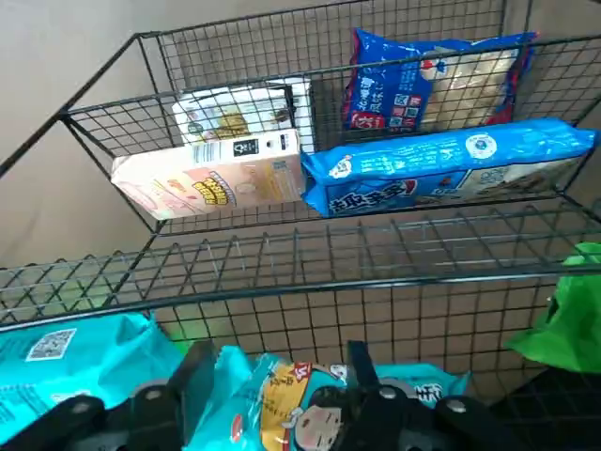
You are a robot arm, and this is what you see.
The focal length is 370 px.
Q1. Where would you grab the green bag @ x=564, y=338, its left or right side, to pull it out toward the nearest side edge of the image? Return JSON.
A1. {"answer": "right"}

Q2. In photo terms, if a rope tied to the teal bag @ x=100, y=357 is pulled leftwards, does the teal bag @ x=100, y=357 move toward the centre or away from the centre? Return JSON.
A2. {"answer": "away from the centre"}

